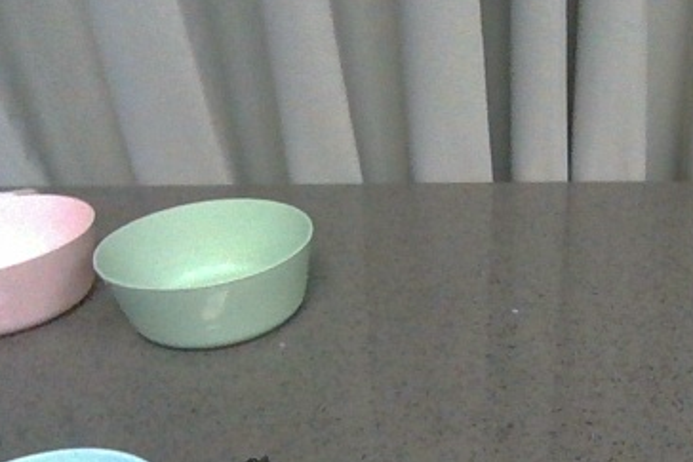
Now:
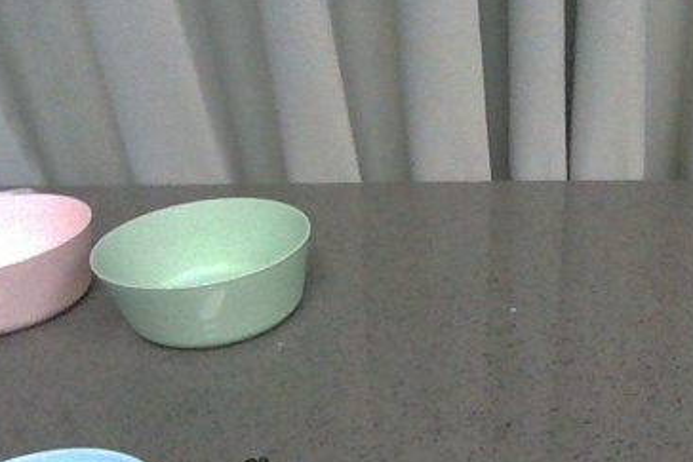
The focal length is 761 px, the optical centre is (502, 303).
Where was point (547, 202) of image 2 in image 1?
[548, 203]
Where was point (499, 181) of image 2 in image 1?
[501, 182]
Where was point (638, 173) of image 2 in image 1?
[640, 175]
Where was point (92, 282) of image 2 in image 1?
[95, 282]
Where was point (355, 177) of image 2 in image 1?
[357, 179]
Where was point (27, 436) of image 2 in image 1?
[30, 436]
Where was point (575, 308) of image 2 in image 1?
[577, 310]
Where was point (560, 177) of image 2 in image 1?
[562, 179]
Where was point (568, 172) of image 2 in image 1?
[569, 173]
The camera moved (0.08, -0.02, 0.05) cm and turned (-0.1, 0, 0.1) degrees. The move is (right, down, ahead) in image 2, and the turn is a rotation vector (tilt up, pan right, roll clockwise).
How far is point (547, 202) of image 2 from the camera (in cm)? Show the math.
Same point in image 1: (548, 203)
Lens distortion: small
Without the rotation = (548, 203) rotated by (0.1, 0, -0.1) degrees = (548, 202)
Shift in x = 548 - 547 = 1 px, too small to triangulate
Estimated depth ~ 58.6 cm
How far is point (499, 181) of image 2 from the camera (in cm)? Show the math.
Same point in image 1: (501, 182)
Lens distortion: small
Without the rotation = (501, 182) rotated by (0.1, 0, -0.1) degrees = (501, 181)
Shift in x = 501 - 499 = 2 px, too small to triangulate
Estimated depth ~ 62.8 cm
